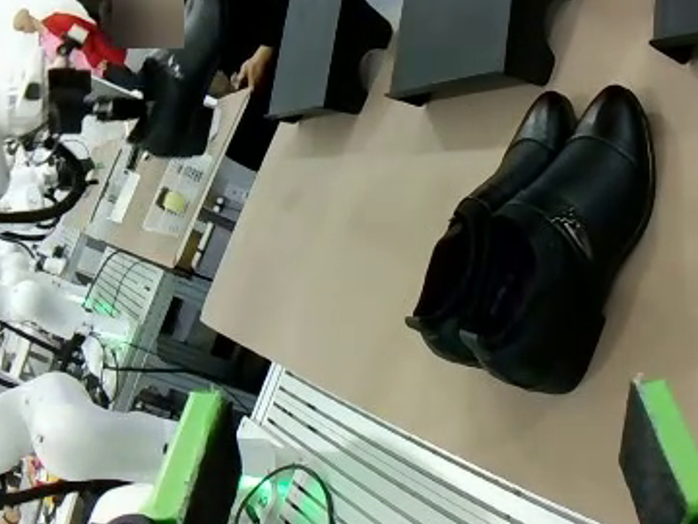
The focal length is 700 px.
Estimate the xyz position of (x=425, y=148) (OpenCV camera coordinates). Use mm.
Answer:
(93, -138, 847)

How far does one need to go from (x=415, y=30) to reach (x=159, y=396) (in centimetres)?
173.2

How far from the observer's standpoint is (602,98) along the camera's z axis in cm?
56.7

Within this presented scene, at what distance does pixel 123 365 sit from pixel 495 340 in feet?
5.68

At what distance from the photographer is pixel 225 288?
1203 millimetres

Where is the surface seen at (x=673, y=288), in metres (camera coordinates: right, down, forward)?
(0.240, 0.022, 0.484)

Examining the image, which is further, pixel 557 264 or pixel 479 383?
pixel 479 383

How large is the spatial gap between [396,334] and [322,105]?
0.41 meters

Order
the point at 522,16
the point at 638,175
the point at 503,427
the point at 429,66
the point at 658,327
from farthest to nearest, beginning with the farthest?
the point at 429,66, the point at 522,16, the point at 503,427, the point at 638,175, the point at 658,327

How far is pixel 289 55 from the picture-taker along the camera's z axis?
1.12 meters

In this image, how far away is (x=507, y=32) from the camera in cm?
66.6

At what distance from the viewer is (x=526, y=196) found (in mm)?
529

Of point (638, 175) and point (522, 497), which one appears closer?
point (638, 175)

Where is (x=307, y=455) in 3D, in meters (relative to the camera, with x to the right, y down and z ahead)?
(-0.067, 0.298, 1.058)

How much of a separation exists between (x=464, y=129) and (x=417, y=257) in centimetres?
16.0

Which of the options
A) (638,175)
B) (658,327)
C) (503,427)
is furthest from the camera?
(503,427)

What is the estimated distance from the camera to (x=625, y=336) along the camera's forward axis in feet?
1.66

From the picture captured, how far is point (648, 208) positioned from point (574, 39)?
0.816ft

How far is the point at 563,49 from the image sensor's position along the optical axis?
0.69 m

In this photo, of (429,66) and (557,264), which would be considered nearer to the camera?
(557,264)

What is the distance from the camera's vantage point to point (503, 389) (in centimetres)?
59.3

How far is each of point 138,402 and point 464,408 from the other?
170.8 centimetres

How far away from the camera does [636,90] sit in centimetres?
58.7
